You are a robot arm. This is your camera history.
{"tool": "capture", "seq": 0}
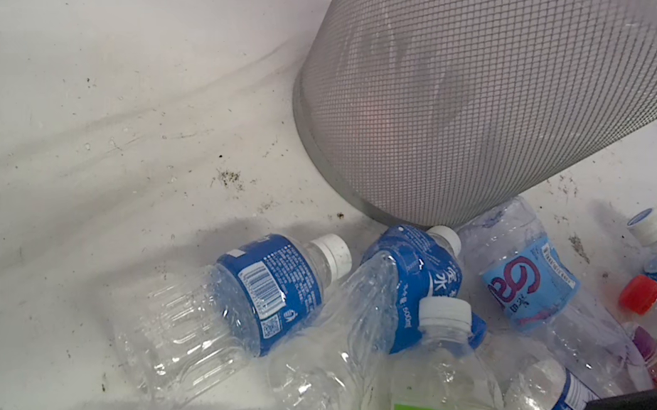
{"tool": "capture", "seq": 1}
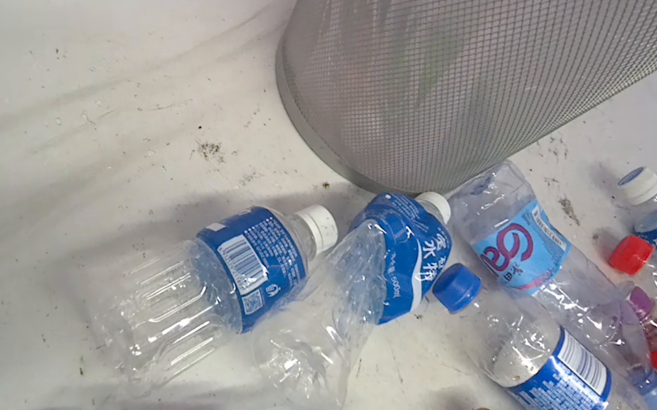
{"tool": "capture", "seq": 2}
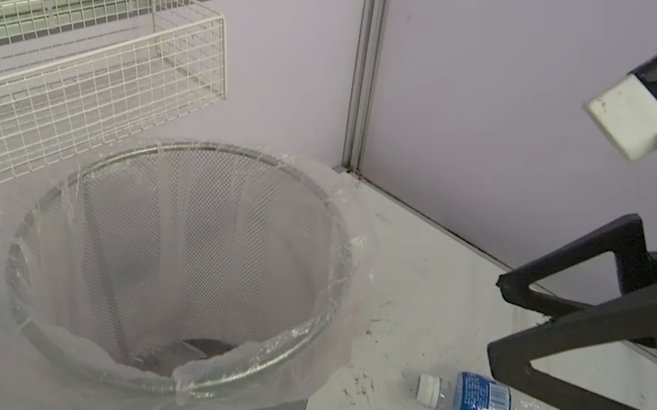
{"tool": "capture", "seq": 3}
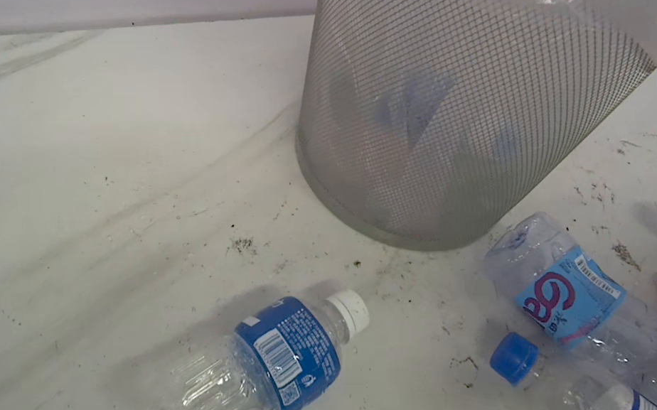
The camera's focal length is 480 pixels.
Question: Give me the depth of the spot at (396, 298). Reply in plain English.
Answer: It's roughly 422 mm from the lens.

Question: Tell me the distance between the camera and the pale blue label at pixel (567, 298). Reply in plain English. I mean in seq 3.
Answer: About 397 mm from the camera.

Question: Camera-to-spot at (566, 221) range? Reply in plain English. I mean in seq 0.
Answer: Approximately 545 mm.

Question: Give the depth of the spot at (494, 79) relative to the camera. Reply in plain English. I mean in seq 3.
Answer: The spot at (494, 79) sits about 302 mm away.

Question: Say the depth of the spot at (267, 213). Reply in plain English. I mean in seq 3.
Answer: The camera is 439 mm from the spot at (267, 213).

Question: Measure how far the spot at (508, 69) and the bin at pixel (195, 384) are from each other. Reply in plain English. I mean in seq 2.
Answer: The distance is about 664 mm.

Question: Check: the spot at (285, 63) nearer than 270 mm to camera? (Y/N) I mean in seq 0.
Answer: N

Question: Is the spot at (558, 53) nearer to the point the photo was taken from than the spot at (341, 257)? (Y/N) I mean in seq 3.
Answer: Y

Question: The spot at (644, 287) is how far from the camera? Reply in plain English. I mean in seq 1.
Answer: The depth is 492 mm.

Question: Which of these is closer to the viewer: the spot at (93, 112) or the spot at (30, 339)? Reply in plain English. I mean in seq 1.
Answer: The closer one is the spot at (30, 339).

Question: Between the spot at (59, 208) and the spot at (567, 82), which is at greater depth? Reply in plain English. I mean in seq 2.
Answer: The spot at (567, 82).

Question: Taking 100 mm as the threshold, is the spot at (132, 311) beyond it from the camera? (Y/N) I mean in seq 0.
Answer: Y

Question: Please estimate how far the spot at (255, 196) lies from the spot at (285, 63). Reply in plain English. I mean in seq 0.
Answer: I get 151 mm.

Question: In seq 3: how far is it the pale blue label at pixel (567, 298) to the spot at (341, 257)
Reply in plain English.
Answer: I'd say 166 mm.

